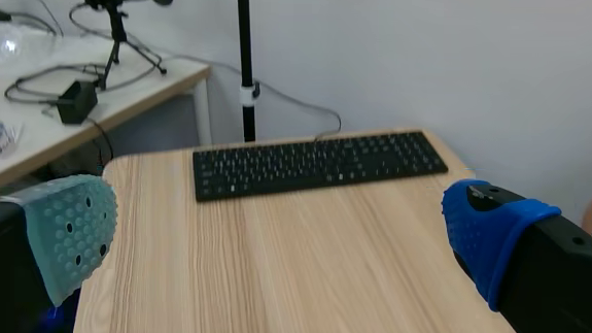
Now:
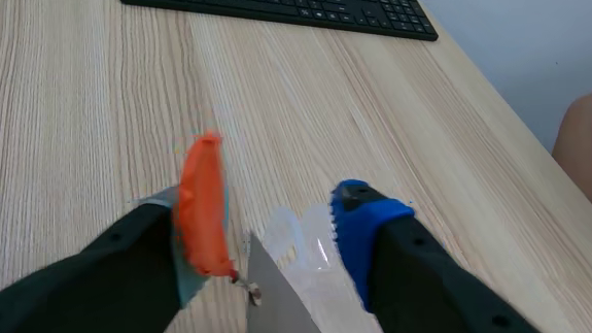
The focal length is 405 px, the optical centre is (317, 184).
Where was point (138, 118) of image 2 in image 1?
[208, 294]
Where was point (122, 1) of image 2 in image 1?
[197, 201]
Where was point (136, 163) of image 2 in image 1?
[206, 331]
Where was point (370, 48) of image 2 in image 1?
[386, 195]
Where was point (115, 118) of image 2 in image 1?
[193, 297]
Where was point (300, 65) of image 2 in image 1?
[326, 225]
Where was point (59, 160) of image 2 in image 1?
out of view
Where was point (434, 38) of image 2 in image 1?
[445, 170]
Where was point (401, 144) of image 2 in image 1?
[409, 283]
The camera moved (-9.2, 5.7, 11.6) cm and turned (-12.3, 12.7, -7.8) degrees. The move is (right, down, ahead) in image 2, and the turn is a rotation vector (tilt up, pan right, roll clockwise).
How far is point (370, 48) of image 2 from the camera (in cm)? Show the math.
In image 1: (386, 195)
Lens distortion: small
With the camera's turn undone = (386, 195) rotated by (12.3, -12.7, 7.8) degrees = (300, 111)
Disparity in x = 300 - 370 = -70 px
Pixels from centre = 300 - 317 = -17 px
Depth = (focal length · move right - pixels from centre · move ahead) / disparity = (405 · (-9.2) - (-17) · 11.6) / (-70) = (-3726 - (-197.2)) / (-70) = -3528.8 / (-70) = 50.4 cm
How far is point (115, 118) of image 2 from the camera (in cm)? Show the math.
In image 1: (193, 297)
Lens distortion: small
With the camera's turn undone = (193, 297) rotated by (12.3, -12.7, 7.8) degrees = (82, 189)
Disparity in y = 189 - 118 = 71 px
Pixels from centre = 189 - 184 = 5 px
Depth = (focal length · move down - pixels from centre · move ahead) / disparity = (405 · 5.7 - 5 · 11.6) / 71 = (2308.5 - 58) / 71 = 2250.5 / 71 = 31.7 cm
